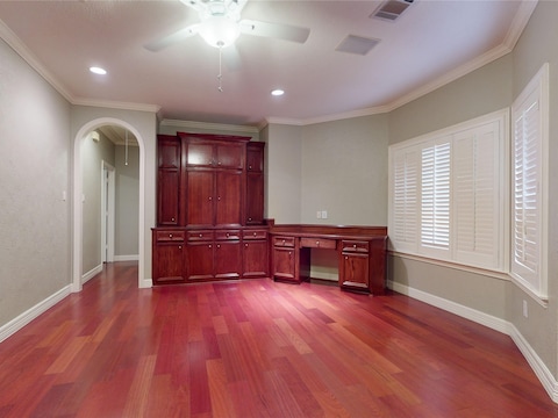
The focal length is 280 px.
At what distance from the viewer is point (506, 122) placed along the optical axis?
110 inches

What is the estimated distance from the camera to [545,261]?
201 centimetres

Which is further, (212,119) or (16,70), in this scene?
(212,119)

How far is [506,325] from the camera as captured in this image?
2.77m

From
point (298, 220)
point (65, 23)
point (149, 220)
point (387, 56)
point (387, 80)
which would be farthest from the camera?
point (298, 220)

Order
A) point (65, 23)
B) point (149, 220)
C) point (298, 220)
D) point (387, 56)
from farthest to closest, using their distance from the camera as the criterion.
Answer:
point (298, 220)
point (149, 220)
point (387, 56)
point (65, 23)

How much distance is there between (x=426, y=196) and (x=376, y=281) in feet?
4.23

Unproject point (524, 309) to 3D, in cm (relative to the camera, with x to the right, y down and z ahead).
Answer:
(196, 81, 240)

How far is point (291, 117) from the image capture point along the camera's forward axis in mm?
4767

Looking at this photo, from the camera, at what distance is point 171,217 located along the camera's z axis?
4432 millimetres

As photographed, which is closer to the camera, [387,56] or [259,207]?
[387,56]

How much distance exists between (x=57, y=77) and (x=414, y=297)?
5.15 metres

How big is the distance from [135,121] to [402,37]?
3.53m

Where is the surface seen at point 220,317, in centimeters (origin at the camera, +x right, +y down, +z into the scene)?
(-64, 117, 299)

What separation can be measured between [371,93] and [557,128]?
2.26 m

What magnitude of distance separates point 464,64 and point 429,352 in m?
2.85

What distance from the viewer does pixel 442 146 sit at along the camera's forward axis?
3.47 meters

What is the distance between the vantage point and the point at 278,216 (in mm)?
4865

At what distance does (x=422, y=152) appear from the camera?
12.2 ft

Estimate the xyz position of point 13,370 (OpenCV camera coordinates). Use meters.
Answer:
(-1.89, 1.15, 1.87)

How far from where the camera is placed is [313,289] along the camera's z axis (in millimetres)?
4181

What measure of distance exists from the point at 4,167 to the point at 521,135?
175 inches

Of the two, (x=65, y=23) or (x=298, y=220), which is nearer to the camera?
(x=65, y=23)
